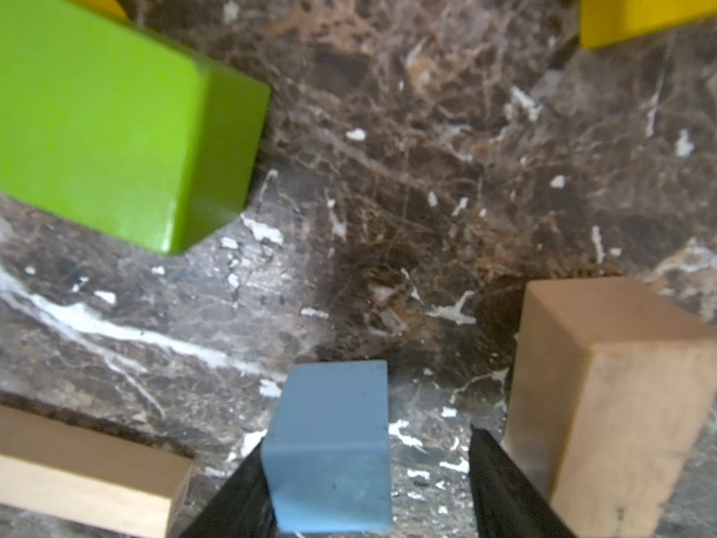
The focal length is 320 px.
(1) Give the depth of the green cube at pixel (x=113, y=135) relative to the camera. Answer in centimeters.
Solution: 5.0 cm
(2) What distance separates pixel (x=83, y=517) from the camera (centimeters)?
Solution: 11.4 cm
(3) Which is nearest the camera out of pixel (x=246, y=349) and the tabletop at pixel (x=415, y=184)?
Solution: the tabletop at pixel (x=415, y=184)
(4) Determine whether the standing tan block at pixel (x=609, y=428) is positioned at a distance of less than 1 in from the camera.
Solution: no
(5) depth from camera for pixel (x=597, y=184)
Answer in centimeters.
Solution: 7.6 cm
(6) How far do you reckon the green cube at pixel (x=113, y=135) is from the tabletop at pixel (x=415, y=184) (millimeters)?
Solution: 59 mm
